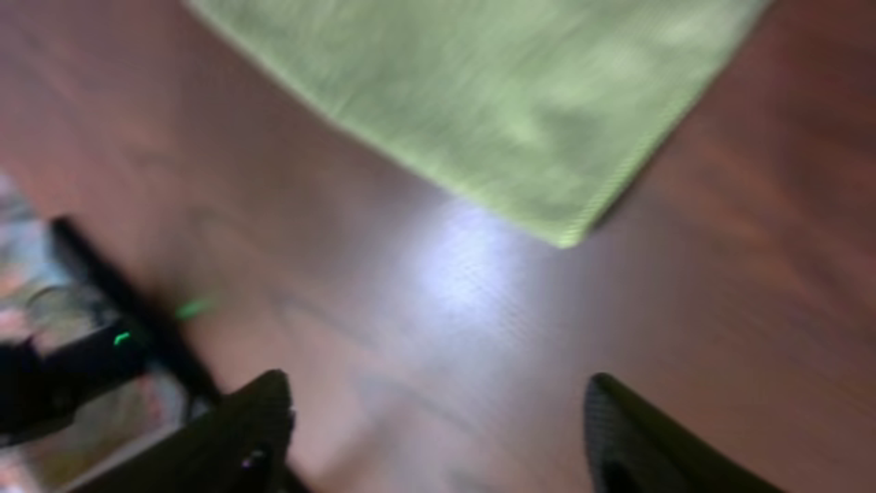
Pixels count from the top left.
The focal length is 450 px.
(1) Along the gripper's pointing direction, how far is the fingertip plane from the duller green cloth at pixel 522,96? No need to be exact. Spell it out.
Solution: fourteen centimetres
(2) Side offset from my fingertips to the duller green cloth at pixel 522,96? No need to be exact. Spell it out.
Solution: right by four centimetres
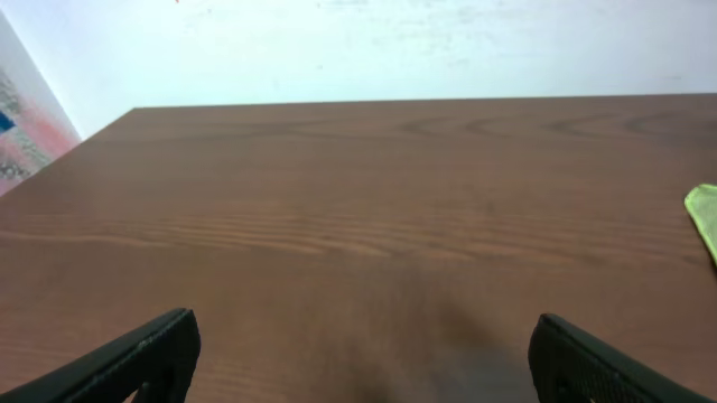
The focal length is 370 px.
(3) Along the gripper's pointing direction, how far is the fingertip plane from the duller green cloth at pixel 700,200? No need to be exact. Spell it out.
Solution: twenty-four centimetres
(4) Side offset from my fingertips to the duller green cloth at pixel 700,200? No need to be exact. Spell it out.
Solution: right by thirty-two centimetres
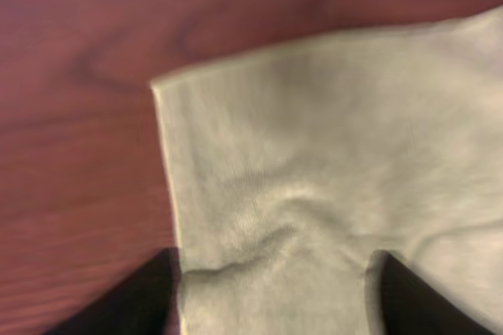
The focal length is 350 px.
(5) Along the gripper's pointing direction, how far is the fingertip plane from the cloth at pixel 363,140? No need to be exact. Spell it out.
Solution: sixteen centimetres
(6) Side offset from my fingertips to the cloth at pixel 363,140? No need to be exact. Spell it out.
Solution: right by seven centimetres
